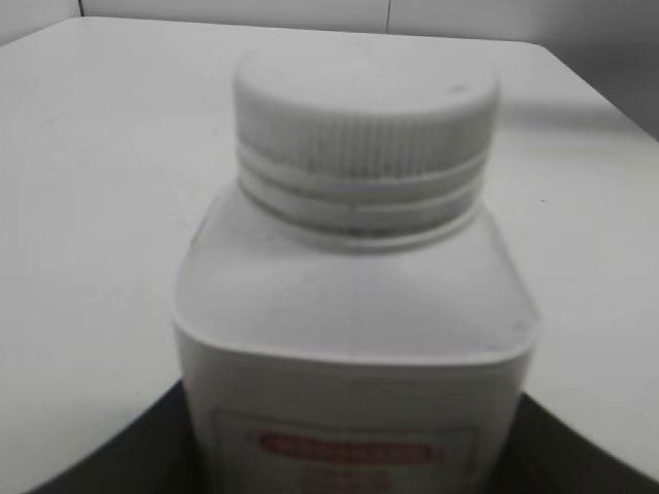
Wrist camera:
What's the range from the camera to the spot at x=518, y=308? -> 21.5 centimeters
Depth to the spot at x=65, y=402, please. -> 16.8 centimeters
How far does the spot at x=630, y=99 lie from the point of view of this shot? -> 65.5 centimeters
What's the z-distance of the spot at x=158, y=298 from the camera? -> 21.2 centimeters
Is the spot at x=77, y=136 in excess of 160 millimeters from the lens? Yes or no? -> yes
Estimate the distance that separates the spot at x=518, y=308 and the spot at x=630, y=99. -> 57.2 centimeters
